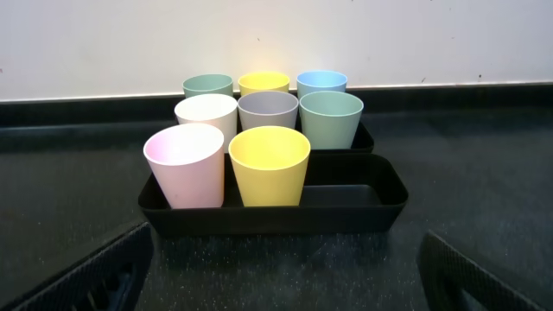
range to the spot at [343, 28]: 0.431 metres
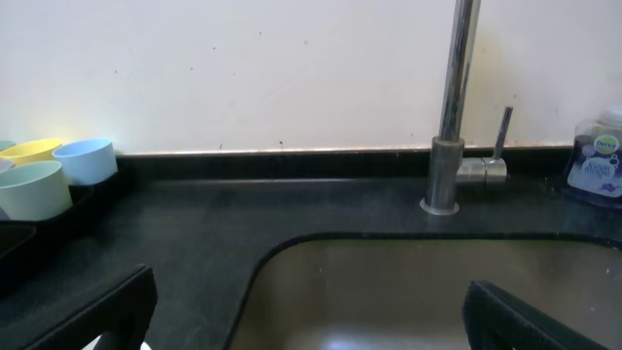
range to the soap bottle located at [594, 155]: 0.394 metres
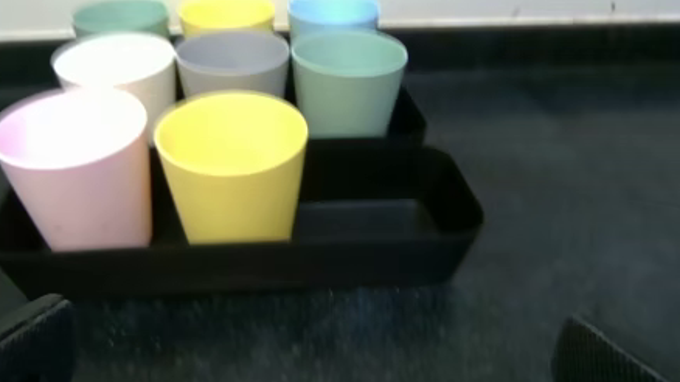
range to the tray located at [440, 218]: 0.326 metres
